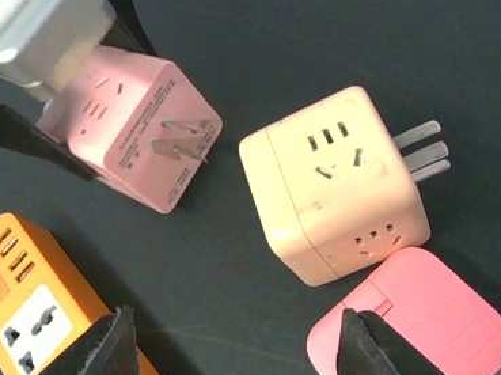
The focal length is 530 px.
Imagine arms parked at each side of the frame. Which arm, right or left, would need to stretch less to reach the small white charger at (18, 7)?
=> left
A horizontal line sweeps up the photo from the bottom edge. Which of the small white charger at (18, 7) or the pink plastic socket cube at (133, 118) does it touch first?
=> the pink plastic socket cube
Packing a shelf left to right in the order shown in the photo, does the pink plastic socket cube at (133, 118) go in before or after the small white charger at (18, 7)?
=> after
Seen from the camera, would moving rightward make the gripper's sideways miss of the pink plastic socket cube at (133, 118) worse?
=> yes
